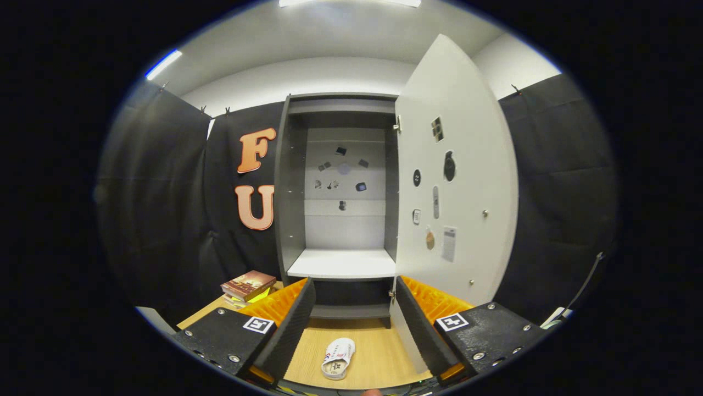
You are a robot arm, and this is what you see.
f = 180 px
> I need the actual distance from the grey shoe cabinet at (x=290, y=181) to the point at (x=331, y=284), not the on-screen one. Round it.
Around 50 cm.
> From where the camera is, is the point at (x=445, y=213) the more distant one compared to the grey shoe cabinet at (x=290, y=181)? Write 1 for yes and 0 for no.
0
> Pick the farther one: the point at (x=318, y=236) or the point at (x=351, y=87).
The point at (x=351, y=87).
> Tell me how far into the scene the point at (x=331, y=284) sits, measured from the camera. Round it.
Around 69 cm.
